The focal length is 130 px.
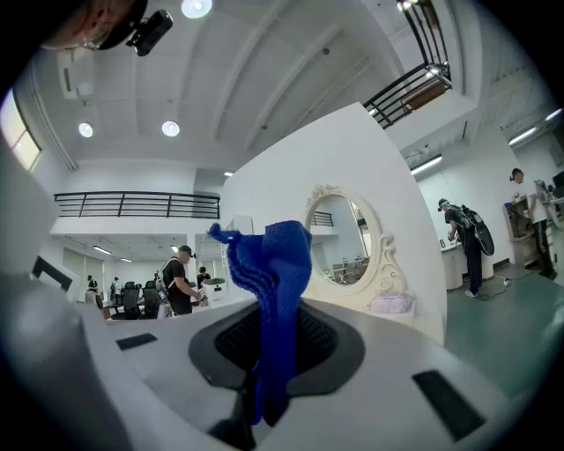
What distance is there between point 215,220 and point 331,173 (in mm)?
3454

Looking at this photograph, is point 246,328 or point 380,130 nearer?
point 246,328

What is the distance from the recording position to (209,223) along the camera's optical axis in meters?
3.41

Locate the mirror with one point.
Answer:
[345, 241]

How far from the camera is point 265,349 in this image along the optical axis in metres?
0.07

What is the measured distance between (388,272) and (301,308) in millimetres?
641

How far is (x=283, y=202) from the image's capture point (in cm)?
119.6

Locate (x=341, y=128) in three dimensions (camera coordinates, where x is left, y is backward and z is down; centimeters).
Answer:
(-39.7, -72.0, -66.7)

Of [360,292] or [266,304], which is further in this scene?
[360,292]

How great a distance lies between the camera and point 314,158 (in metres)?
0.91

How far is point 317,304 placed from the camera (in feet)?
0.27

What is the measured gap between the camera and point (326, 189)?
30.92 inches

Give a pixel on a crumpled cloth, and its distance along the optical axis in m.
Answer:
(267, 283), 0.084 m

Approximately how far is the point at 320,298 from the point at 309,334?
2.854 feet

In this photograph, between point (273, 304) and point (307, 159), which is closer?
point (273, 304)

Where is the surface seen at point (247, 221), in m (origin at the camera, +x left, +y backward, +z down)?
(0.460, -1.736, -0.089)

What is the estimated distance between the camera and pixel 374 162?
57.1 centimetres

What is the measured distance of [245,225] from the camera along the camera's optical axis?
170.7 cm

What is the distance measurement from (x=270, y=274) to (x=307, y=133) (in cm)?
123.4
